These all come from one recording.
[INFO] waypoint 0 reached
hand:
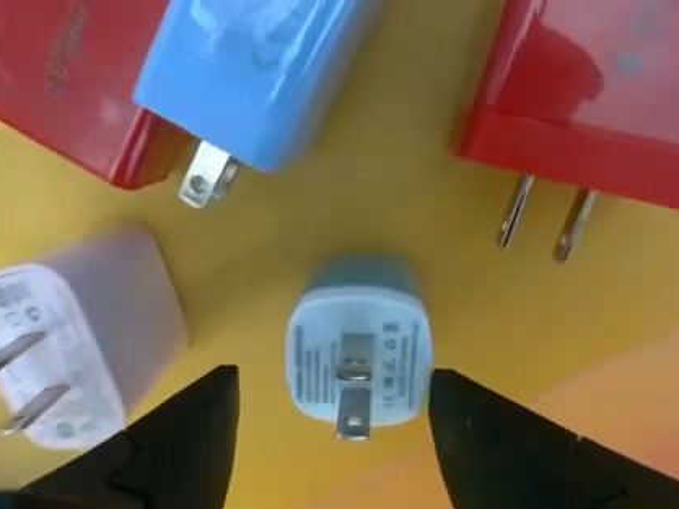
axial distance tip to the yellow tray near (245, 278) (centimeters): 4
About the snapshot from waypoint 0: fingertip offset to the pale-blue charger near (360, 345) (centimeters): 1 right, 1 up, 0 forward
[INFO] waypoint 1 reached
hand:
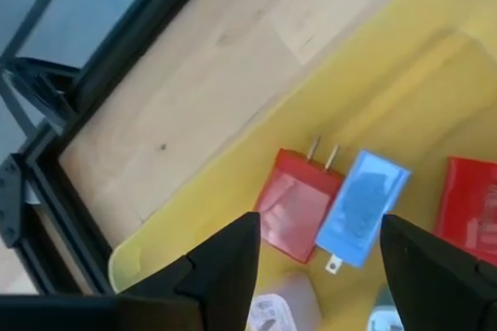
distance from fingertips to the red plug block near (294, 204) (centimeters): 10
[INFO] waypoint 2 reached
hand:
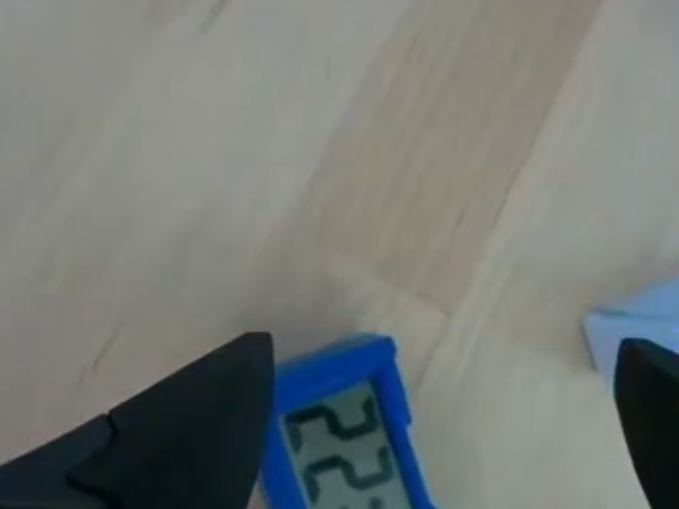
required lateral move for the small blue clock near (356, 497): left
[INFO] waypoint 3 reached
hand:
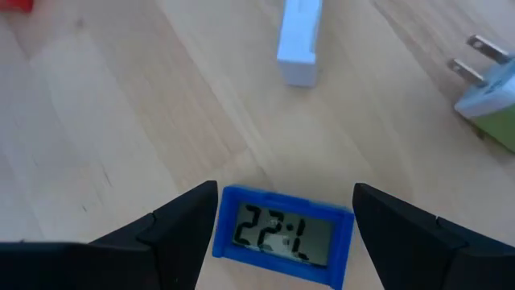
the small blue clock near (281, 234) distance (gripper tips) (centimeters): 3
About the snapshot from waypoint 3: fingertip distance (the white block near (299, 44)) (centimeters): 6
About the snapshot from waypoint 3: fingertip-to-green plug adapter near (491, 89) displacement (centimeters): 8 right, 4 up, 1 forward
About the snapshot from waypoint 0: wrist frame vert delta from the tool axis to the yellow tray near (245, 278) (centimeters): 1 up
